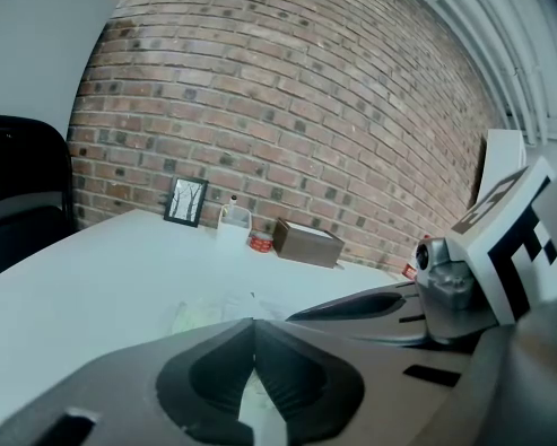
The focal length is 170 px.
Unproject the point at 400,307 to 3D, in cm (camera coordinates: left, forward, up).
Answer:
(-7.4, 8.6, -4.8)

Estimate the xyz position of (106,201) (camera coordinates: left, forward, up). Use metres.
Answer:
(0.591, 0.419, 0.089)

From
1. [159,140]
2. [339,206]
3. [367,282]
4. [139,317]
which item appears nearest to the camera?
[139,317]

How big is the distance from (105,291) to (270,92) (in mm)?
641

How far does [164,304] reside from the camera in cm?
18.6

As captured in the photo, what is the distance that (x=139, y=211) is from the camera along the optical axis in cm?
44.3

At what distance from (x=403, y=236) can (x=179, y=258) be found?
951 millimetres

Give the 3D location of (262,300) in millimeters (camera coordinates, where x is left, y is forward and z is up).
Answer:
(25, 280, -137)

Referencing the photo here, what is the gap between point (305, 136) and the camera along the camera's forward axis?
53.8cm

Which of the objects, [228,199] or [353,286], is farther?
[228,199]

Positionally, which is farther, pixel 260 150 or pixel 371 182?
pixel 371 182

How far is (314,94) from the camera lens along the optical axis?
505 millimetres

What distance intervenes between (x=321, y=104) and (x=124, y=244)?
2.262 feet

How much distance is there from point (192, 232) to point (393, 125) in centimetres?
85.4

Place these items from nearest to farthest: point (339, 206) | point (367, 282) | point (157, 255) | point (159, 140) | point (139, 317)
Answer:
point (139, 317) → point (157, 255) → point (159, 140) → point (367, 282) → point (339, 206)

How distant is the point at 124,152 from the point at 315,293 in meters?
0.699

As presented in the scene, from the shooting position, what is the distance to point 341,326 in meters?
0.088

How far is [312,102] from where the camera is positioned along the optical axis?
0.511 metres

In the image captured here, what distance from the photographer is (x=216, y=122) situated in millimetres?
462

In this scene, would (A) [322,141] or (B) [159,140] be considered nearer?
(B) [159,140]

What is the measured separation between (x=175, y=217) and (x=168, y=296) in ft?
1.076

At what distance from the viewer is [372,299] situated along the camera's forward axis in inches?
4.41

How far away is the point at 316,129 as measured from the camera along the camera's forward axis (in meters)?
0.540
